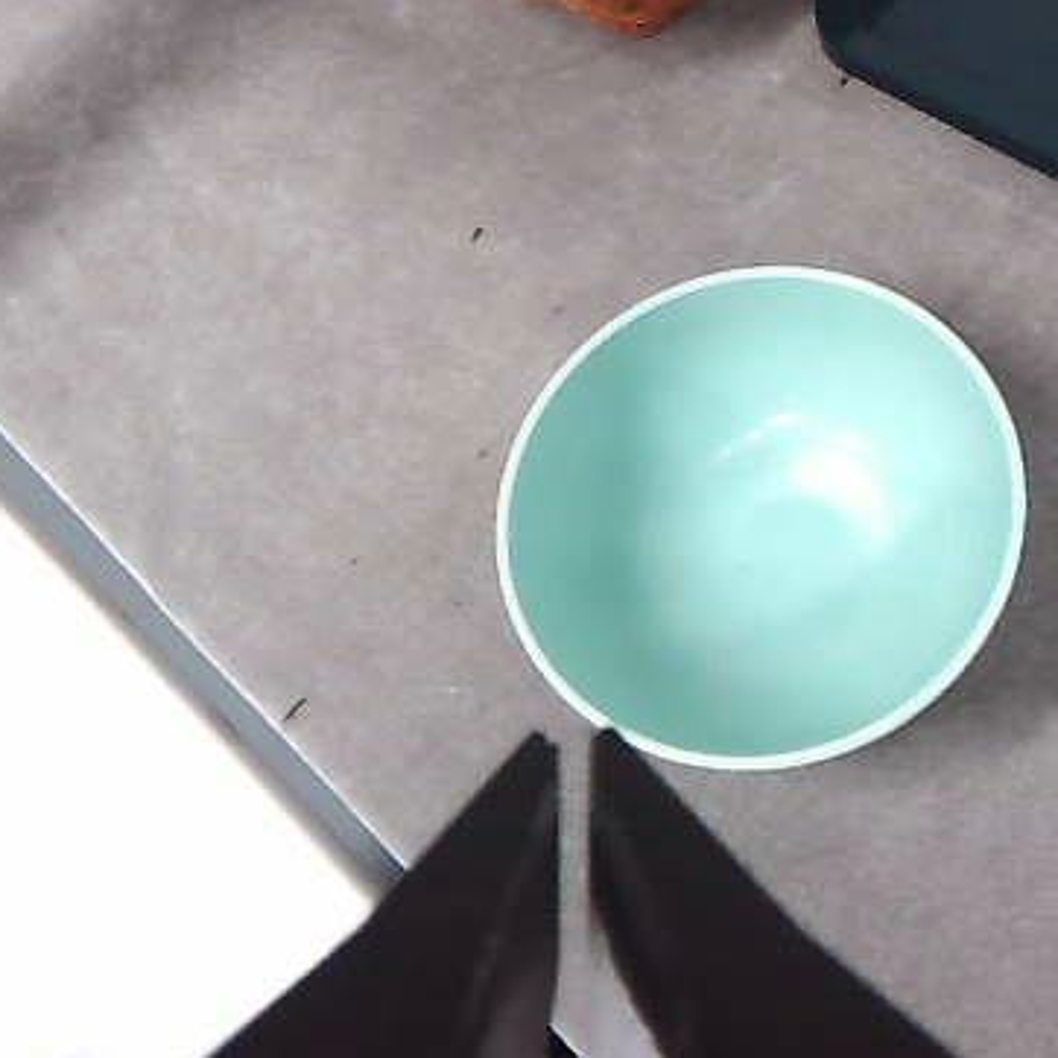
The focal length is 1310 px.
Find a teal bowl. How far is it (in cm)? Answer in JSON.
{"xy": [761, 498], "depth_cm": 35.4}
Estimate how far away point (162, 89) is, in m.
0.50
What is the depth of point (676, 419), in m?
0.35
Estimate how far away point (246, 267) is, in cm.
44.9
